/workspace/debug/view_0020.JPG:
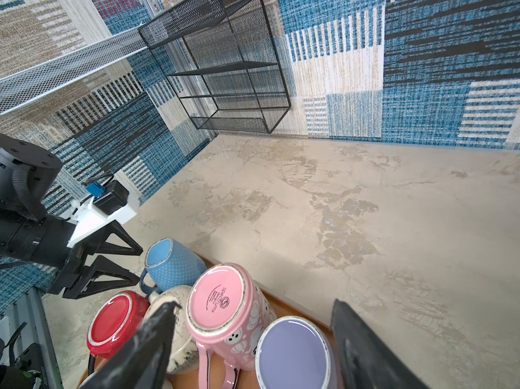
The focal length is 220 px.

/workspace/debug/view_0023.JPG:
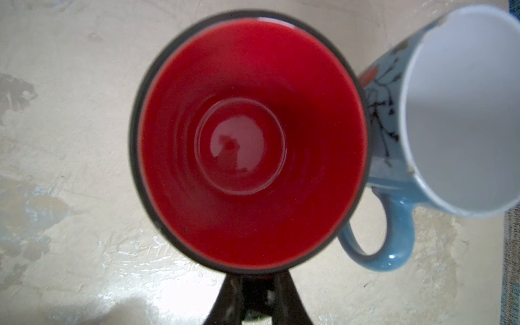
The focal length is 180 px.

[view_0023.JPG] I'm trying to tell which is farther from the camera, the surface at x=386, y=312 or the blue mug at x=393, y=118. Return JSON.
{"value": "surface at x=386, y=312"}

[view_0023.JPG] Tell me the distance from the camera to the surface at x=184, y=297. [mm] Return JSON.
{"value_mm": 155}

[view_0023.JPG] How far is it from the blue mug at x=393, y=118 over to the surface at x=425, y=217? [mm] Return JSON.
{"value_mm": 196}

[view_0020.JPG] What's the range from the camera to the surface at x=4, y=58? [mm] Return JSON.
{"value_mm": 473}

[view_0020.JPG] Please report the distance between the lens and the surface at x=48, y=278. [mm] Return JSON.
{"value_mm": 613}

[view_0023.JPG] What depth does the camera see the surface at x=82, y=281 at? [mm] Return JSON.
{"value_mm": 142}

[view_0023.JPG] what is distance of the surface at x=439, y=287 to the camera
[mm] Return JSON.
{"value_mm": 203}

